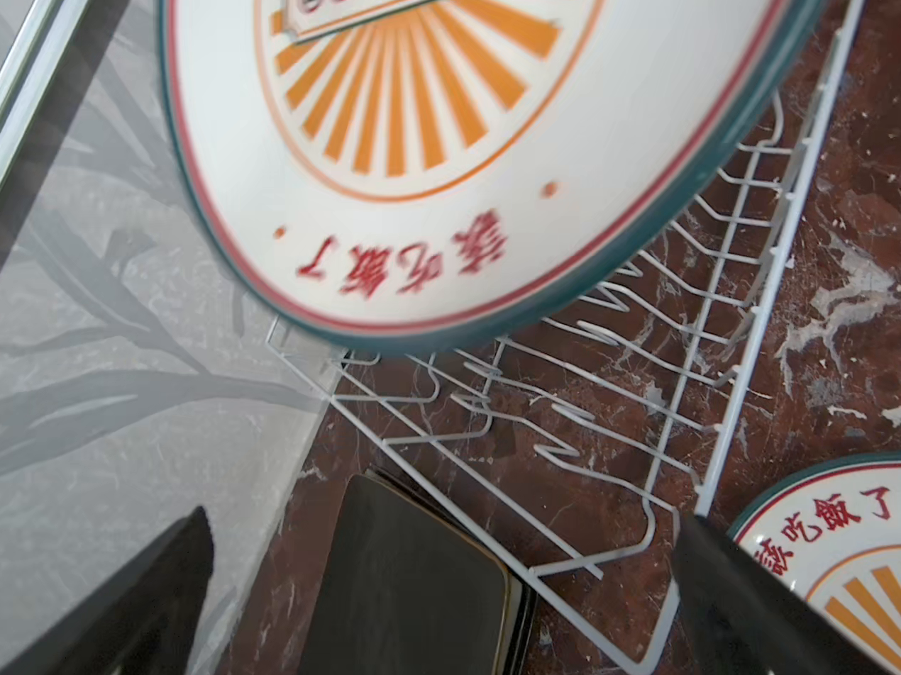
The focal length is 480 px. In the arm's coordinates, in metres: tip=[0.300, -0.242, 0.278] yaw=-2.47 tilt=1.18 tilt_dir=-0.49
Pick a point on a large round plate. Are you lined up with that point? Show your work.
Large round plate: pixel (474, 49)
Spot straight below the gripper: (777, 569)
Gap right in the image ≈ 0.027 m, ignoring height (the point only appears left of the landing spot because of the viewpoint)
Gap up in the image ≈ 0.106 m
Image right, in the arm's axes = (cos(yaw), sin(yaw)) = (cos(-2.47), sin(-2.47)) = (-0.783, -0.622)
Image up, in the arm's axes = (-sin(yaw), cos(yaw)) = (0.622, -0.783)
Move = gap right · image right + gap up · image up = 0.027 · (-0.783, -0.622) + 0.106 · (0.622, -0.783) = (0.045, -0.100) m
Target = tip + move = (0.300, -0.242) + (0.045, -0.100) = (0.345, -0.342) m
Distance to move = √(0.045² + (-0.100)²) = 0.110 m
Lined up (within 0.02 m)? 0.110 ≥ 0.02, so no
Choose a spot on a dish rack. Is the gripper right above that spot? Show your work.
Dish rack: pixel (597, 404)
Spot straight below the gripper: (777, 569)
Gap right in the image ≈ -0.085 m
Gap up in the image ≈ 0.102 m
Image right, in the arm's axes = (cos(yaw), sin(yaw)) = (cos(-2.47), sin(-2.47)) = (-0.783, -0.622)
Image up, in the arm's axes = (-sin(yaw), cos(yaw)) = (0.622, -0.783)
Move = gap right · image right + gap up · image up = -0.085 · (-0.783, -0.622) + 0.102 · (0.622, -0.783) = (0.130, -0.027) m
Target = tip + move = (0.300, -0.242) + (0.130, -0.027) = (0.430, -0.269) m
Distance to move = √(0.130² + (-0.027)²) = 0.133 m
Lined up (within 0.02 m)? 0.133 ≥ 0.02, so no
